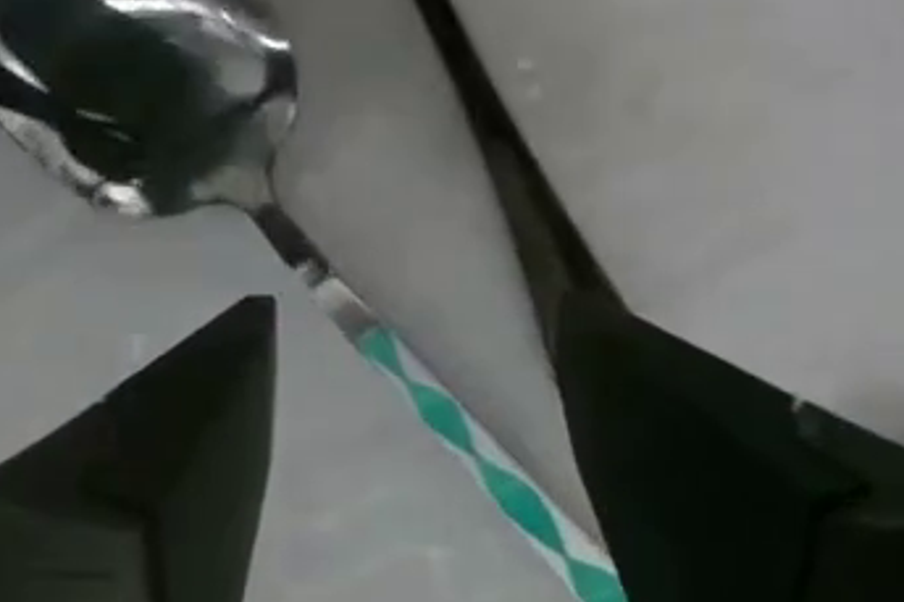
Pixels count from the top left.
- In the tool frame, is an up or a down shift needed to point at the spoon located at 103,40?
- up
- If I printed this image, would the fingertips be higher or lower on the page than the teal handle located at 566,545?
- higher
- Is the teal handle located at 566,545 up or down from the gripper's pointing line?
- down
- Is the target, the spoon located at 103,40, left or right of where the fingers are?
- left
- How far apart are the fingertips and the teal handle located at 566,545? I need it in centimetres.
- 7.4 centimetres
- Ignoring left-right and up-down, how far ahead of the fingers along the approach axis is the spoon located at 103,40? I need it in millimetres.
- 11 millimetres
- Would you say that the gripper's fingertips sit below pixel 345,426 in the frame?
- no
